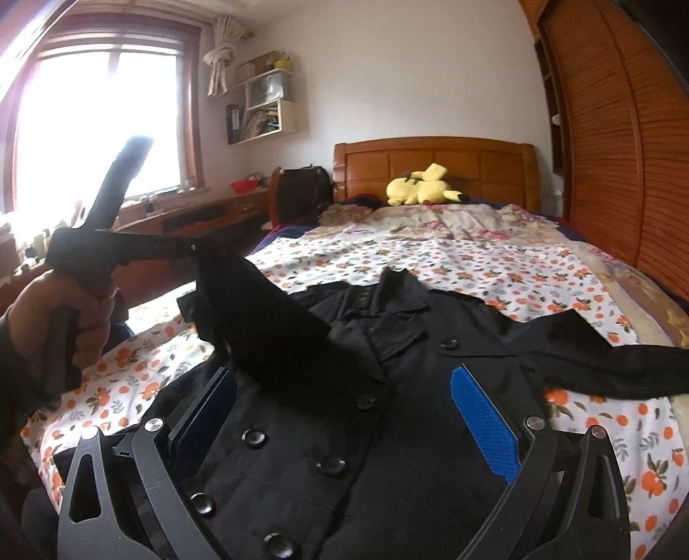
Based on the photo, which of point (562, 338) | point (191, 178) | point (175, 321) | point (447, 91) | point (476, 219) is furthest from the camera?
point (191, 178)

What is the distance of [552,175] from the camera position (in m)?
1.322

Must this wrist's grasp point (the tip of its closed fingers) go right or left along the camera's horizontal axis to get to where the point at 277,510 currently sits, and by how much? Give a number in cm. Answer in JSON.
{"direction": "left", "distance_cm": 5.6}

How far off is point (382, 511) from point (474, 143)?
6.401ft

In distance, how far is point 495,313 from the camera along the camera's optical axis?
0.396 meters

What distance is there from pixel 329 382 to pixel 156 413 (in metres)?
0.236

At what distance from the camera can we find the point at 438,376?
0.306 metres

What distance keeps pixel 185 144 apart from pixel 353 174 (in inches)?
53.22

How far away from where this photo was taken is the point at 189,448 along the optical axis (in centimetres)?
6.6

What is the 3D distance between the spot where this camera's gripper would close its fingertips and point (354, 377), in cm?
20.7

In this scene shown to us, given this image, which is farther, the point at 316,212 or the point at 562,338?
the point at 316,212

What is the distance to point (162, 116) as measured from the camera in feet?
4.259

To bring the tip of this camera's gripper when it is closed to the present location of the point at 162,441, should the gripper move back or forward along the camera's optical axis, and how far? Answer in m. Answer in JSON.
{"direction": "back", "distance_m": 0.071}

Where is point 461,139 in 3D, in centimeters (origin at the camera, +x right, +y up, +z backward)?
(79.8, 105.3, -146.9)

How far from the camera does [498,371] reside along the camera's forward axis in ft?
0.917

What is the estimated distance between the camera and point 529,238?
0.913 metres

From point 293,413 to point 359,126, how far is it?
2027 millimetres

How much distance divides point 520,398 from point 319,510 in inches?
9.38

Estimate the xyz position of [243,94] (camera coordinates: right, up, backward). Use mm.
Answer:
(-880, 1718, -1691)

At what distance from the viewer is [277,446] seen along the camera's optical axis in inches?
8.94

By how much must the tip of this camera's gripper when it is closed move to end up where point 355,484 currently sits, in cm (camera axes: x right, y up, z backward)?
(0.7, -12.5, -5.1)

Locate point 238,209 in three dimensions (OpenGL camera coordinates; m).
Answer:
(-0.714, 0.556, -1.609)

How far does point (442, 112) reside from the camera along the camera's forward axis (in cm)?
147.1

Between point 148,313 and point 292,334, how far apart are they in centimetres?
52.3

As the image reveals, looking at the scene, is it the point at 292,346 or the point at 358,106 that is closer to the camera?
the point at 292,346

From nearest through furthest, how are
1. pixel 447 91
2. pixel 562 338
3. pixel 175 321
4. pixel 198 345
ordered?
pixel 562 338 < pixel 198 345 < pixel 175 321 < pixel 447 91

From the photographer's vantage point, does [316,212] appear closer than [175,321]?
No
